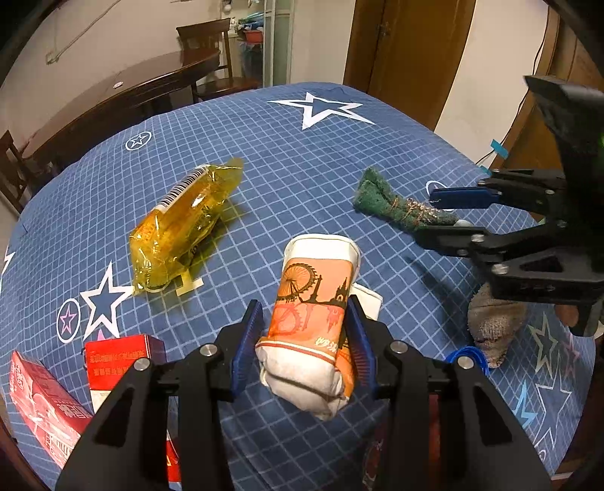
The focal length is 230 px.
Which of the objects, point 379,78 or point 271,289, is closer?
point 271,289

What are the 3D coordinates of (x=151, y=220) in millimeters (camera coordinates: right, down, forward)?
(-99, -21, 126)

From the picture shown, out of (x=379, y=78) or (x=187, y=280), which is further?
(x=379, y=78)

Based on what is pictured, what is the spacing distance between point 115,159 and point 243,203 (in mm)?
239

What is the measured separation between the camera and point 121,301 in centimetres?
13.6

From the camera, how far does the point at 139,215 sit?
18.0 centimetres

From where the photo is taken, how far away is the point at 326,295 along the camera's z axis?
107 mm

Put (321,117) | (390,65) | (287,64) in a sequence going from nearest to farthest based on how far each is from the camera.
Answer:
(321,117) → (390,65) → (287,64)

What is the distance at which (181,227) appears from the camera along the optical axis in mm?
137

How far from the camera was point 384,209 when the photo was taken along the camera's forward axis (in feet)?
0.618

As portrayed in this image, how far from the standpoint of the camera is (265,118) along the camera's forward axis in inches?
11.20

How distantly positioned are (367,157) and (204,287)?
0.219 metres

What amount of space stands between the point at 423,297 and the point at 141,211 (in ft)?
0.856

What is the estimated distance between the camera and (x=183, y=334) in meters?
0.131

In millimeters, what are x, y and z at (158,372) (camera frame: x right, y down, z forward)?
(-53, 44, 64)

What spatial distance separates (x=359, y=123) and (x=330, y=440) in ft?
1.193

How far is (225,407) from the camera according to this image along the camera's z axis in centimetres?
11.0

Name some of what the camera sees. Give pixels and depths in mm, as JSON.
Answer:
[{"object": "orange-and-white crumpled carton", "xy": [312, 302], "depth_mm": 106}, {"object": "green cloth", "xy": [392, 204], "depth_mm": 186}, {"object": "yellow plastic-wrapped pack", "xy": [185, 226], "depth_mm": 140}]
